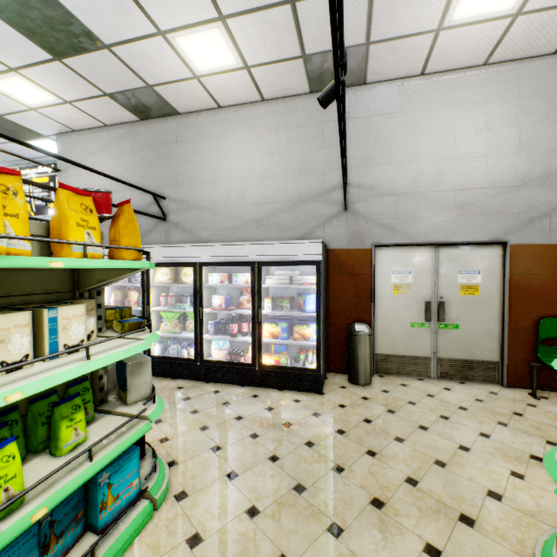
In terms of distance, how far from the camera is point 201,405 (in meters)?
3.85

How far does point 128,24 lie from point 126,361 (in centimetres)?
418

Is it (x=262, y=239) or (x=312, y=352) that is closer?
(x=312, y=352)

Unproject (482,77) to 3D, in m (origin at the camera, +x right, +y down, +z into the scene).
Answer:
(3.17, -3.11, 4.32)

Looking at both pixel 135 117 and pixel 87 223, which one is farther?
pixel 135 117

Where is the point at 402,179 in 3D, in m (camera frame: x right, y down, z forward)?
(2.07, -1.65, 4.65)

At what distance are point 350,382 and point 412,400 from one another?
0.96 meters

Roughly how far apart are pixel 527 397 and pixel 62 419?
5523mm

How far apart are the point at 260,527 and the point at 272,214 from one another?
4.39 meters

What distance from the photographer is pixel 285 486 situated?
239 cm

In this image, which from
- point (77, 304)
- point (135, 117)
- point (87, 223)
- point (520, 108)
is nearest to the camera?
point (77, 304)

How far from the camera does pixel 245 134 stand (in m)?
5.30

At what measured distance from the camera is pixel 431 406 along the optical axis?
3.77m

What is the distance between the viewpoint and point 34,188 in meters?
8.20

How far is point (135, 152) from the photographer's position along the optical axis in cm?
592

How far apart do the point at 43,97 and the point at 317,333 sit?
639cm

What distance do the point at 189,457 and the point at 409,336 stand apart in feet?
12.5

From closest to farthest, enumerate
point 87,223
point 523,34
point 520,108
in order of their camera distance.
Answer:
point 87,223 < point 523,34 < point 520,108

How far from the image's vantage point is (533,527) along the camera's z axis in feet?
6.57

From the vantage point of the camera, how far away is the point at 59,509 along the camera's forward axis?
163cm

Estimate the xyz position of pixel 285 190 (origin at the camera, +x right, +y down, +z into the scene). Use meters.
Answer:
(0.12, -1.63, 5.14)

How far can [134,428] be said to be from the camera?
1.97 metres
